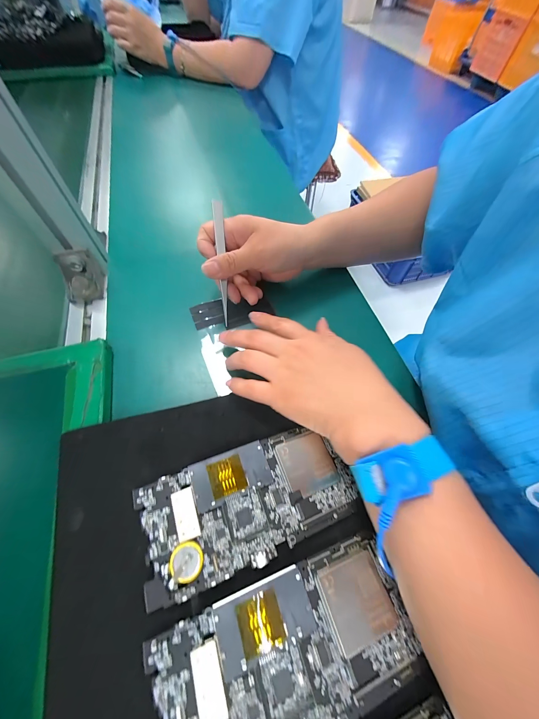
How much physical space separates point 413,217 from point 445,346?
0.180 m

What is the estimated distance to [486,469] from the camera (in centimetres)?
17.0

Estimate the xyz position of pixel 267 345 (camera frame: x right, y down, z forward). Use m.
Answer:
(-0.002, -0.012, 0.221)

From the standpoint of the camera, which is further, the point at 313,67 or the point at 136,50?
the point at 313,67

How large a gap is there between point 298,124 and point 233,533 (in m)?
1.063

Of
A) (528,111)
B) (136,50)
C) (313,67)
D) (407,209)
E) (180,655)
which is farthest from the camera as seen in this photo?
(313,67)

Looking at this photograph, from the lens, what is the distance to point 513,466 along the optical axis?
151 millimetres

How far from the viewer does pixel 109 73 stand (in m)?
0.621

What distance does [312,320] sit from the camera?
1.038 feet

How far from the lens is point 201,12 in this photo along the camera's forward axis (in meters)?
0.708

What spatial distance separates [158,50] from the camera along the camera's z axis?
59.5 cm

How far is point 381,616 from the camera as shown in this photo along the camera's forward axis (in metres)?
0.161

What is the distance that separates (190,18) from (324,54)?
15.41 inches

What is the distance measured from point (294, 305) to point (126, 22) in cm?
80.1

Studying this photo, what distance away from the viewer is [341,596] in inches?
6.45

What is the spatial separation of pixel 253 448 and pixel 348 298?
21.7 centimetres

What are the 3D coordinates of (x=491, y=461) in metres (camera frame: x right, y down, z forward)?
(0.144, 0.066, 0.166)

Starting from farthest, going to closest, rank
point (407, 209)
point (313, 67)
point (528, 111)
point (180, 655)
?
point (313, 67)
point (407, 209)
point (528, 111)
point (180, 655)

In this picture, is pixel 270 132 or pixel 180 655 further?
pixel 270 132

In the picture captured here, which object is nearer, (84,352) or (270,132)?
(84,352)

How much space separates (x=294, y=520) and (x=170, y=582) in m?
0.087

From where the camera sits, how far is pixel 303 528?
0.182 meters

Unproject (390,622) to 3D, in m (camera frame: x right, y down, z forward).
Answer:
(0.076, 0.165, 0.160)
